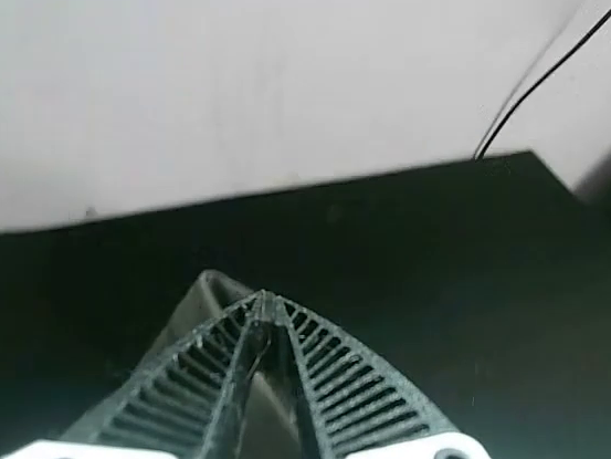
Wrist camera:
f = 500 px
1. What's the extra depth of pixel (244,91) beyond pixel (2,335)?
A. 4 centimeters
B. 3 centimeters
C. 2 centimeters
A
2. is the pale wall at (222,74) further away than 20 centimeters from cam
A. Yes
B. No
A
3. What's the camera depth reading for pixel (38,323)?
A. 28 centimeters
B. 41 centimeters
C. 62 centimeters
D. 18 centimeters
A
